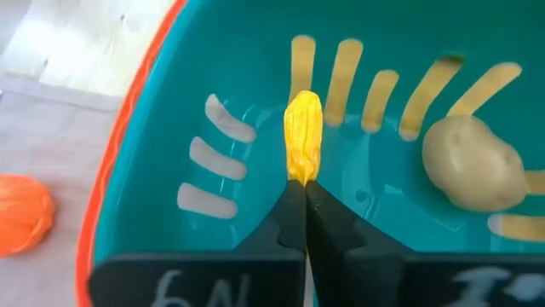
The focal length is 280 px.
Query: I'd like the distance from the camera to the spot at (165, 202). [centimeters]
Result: 13.4cm
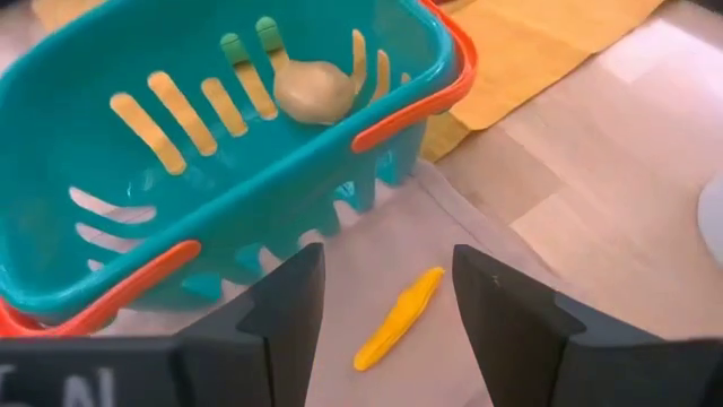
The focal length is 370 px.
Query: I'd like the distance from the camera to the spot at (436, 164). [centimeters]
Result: 24.9cm
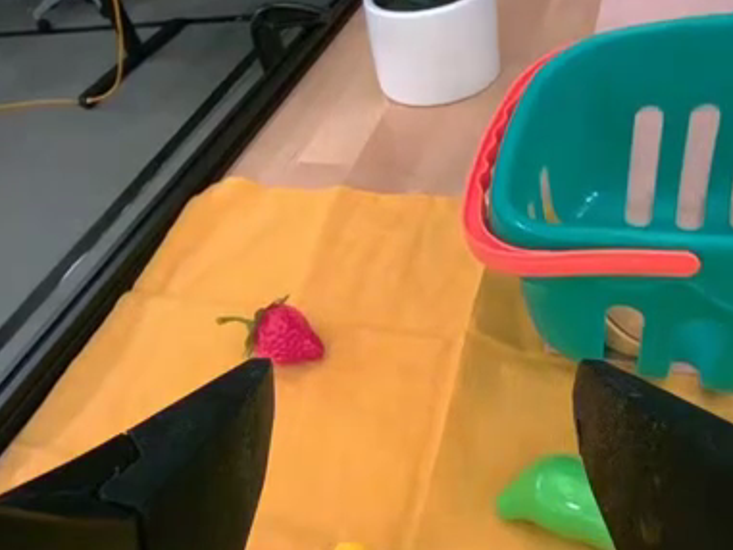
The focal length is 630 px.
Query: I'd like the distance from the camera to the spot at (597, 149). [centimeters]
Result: 32.5cm
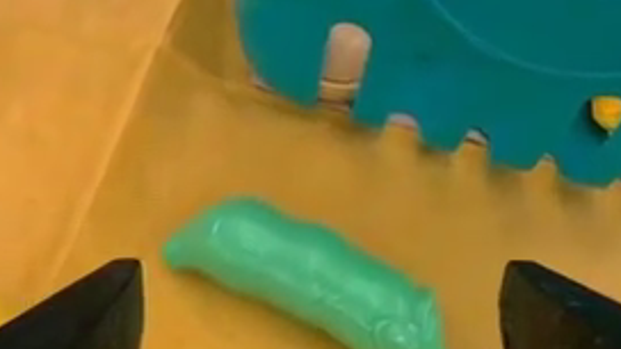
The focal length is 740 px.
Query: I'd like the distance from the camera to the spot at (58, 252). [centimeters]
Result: 23.4cm
